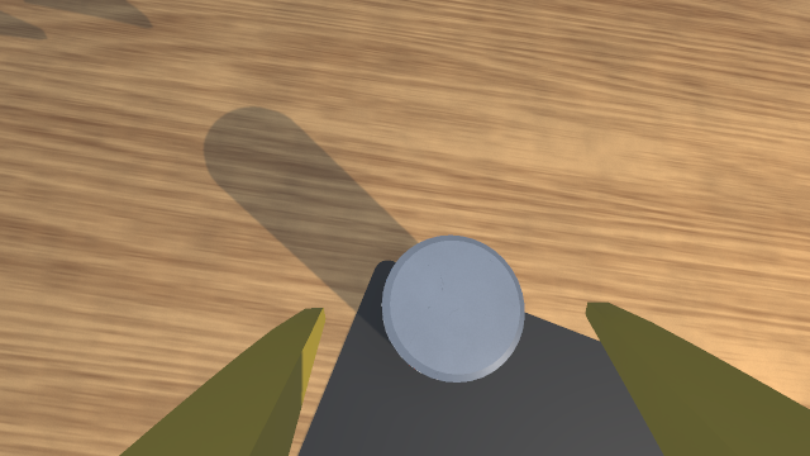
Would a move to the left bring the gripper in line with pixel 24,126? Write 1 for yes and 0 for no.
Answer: 1
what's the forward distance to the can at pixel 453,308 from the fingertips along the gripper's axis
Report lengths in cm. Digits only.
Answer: 5.7
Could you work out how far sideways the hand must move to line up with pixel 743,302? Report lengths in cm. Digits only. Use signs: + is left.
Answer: -27.1
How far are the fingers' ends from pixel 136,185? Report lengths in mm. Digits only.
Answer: 319
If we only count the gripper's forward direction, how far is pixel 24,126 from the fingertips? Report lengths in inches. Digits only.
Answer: 8.9
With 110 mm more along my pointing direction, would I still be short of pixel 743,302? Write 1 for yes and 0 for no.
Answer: 1
